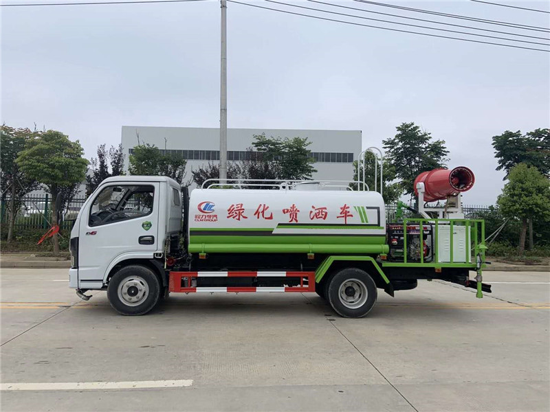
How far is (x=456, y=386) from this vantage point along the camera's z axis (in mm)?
4371

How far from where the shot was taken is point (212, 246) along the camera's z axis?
7094 millimetres

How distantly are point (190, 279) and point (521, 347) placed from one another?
5374mm

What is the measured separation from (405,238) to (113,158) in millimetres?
15220

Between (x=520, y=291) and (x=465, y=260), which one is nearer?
(x=465, y=260)

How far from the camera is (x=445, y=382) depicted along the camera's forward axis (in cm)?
449

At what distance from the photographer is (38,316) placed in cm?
711

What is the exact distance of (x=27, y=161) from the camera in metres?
15.3

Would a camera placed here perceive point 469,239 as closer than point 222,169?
Yes

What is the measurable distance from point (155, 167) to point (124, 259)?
1218cm

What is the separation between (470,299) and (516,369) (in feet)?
16.6

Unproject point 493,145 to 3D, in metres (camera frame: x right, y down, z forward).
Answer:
(11.88, -3.30, 21.77)

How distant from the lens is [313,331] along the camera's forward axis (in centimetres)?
648

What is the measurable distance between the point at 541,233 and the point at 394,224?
55.9 ft

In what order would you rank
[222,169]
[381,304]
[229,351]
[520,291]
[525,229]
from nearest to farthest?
[229,351] → [381,304] → [520,291] → [222,169] → [525,229]

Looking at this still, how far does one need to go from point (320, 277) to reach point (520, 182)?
14227 millimetres

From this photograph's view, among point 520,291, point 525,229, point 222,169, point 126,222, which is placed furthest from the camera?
point 525,229

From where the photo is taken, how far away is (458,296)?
10031 mm

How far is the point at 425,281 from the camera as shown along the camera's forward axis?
41.9ft

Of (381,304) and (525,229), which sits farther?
(525,229)

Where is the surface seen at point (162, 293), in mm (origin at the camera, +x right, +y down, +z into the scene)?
(-2078, 1621, 7418)

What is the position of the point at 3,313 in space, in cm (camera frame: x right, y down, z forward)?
(-496, 197, 733)

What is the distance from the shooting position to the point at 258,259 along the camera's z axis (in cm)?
755
